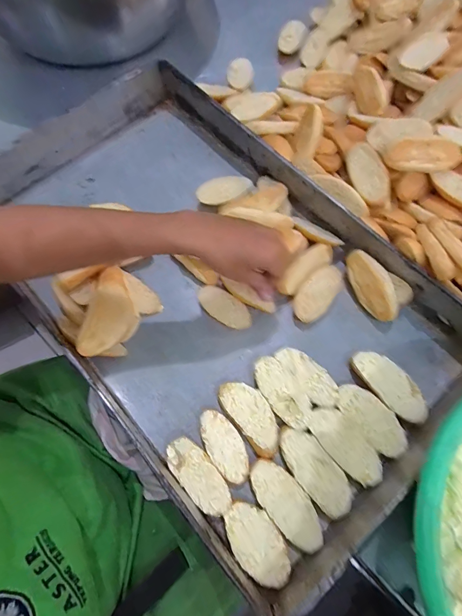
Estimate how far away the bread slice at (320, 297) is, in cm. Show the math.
Edge pixels: (336, 266), (299, 320)
True size ~ 8.4 cm
Size in pixels = sqrt((336 - 299)**2 + (320 - 266)**2) = 65 px
Focal length ~ 340 px
Depth = focal length * true size / size in pixels = 340 * 8.4 / 65 = 43.9 cm
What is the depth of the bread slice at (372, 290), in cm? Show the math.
Edge pixels: (356, 249), (389, 321)
True size ~ 10.0 cm
Size in pixels = sqrt((389 - 356)**2 + (321 - 249)**2) = 79 px
Depth = focal length * true size / size in pixels = 340 * 10.0 / 79 = 43.0 cm
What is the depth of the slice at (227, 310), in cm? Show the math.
Edge pixels: (199, 290), (250, 326)
True size ~ 8.0 cm
Size in pixels = sqrt((250 - 199)**2 + (326 - 290)**2) = 62 px
Depth = focal length * true size / size in pixels = 340 * 8.0 / 62 = 43.9 cm
